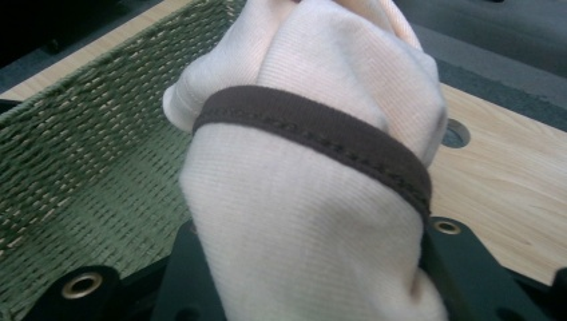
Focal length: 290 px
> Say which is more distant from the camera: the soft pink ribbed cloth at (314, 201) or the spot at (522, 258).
The spot at (522, 258) is deeper.
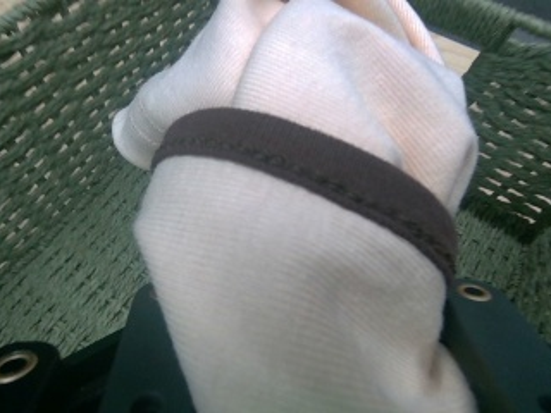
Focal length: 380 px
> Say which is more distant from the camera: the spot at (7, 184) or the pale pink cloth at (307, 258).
The spot at (7, 184) is deeper.
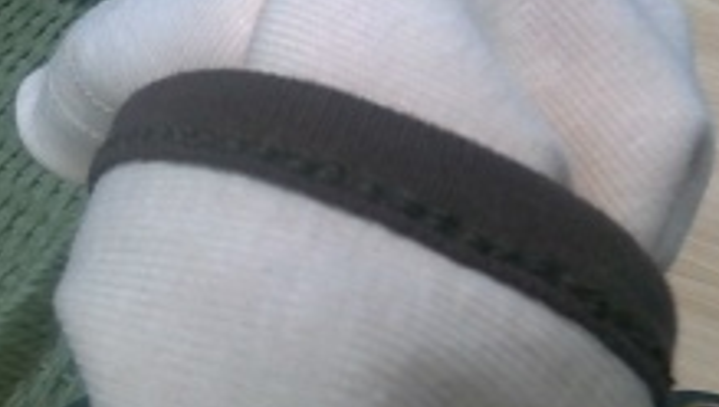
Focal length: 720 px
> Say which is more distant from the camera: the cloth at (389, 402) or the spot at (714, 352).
The spot at (714, 352) is deeper.
